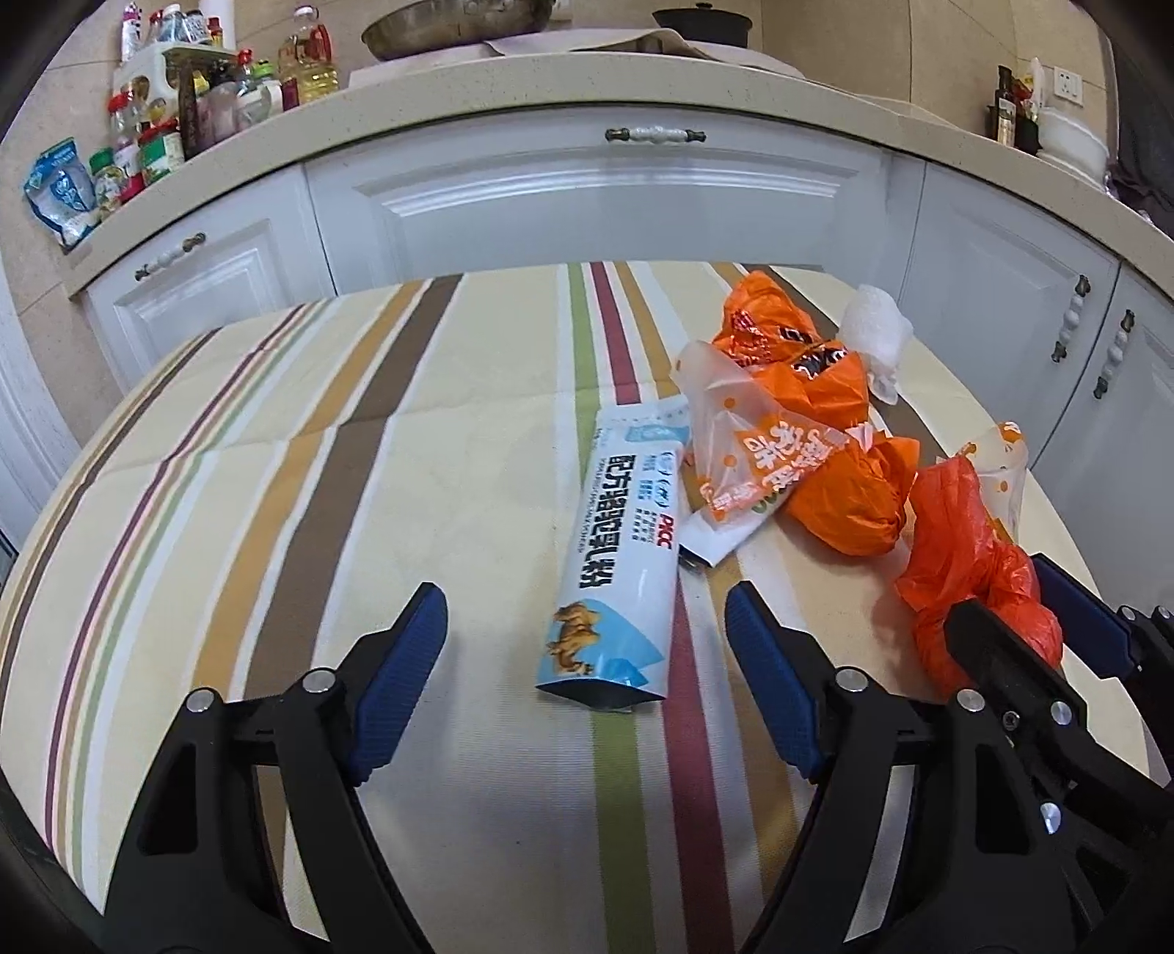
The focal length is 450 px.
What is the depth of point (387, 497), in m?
0.18
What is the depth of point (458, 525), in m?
0.17
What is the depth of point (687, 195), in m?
0.47
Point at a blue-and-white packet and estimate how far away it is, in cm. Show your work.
Location: (623, 558)
Opposite edges: (571, 547), (678, 557)
Apparent span = √((678 − 571)² + (557 − 547)²) = 107 px
True span ≈ 3.3 cm
Distance = focal length × true span ÷ apparent span = 450 × 3.3 ÷ 107 = 13.9 cm
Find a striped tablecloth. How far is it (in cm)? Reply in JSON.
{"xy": [294, 470], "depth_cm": 19.7}
